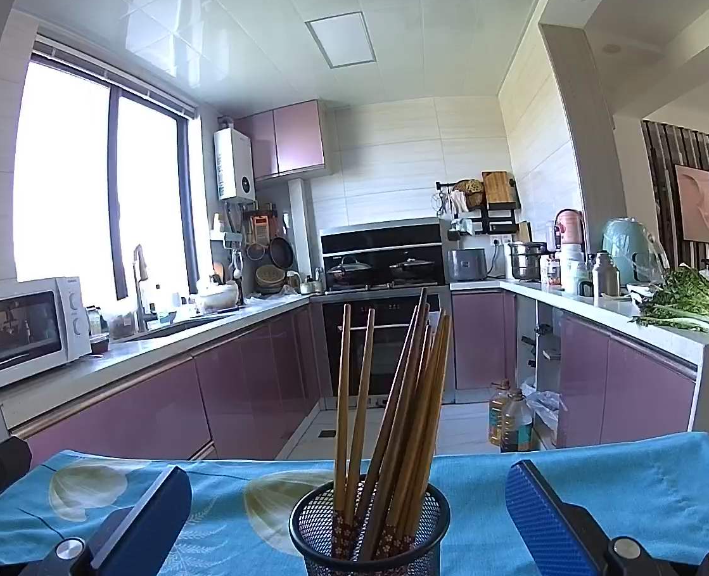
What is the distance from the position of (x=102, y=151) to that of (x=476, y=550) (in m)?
2.16

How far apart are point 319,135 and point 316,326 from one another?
4.632ft

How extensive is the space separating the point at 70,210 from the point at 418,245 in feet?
7.17

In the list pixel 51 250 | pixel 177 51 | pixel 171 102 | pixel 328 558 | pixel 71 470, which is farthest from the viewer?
pixel 171 102

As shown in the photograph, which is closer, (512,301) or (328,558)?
(328,558)

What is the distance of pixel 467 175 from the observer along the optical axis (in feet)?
9.37

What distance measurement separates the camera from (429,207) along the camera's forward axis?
2.91 metres

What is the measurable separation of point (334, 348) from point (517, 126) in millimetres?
2051

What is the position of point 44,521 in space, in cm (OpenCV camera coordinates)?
(-36.4, 24.7, 27.9)

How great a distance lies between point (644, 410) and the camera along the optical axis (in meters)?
0.65

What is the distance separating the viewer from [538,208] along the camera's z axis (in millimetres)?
2341

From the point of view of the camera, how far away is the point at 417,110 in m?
2.90

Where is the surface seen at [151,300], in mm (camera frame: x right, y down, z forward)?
(-965, 25, 1680)

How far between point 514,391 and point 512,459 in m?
1.53

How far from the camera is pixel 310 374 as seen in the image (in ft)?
8.15

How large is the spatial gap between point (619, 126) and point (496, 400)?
2607 mm

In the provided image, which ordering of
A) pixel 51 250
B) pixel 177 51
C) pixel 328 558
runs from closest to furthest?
pixel 328 558
pixel 51 250
pixel 177 51

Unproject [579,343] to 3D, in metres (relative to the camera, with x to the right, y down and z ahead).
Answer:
(0.733, 0.149, 1.109)

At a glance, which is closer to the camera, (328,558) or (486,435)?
(328,558)

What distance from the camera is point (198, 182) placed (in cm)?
239.2

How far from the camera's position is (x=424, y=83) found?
2.60 meters

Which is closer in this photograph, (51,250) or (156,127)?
(51,250)

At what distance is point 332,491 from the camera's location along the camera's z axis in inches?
8.39
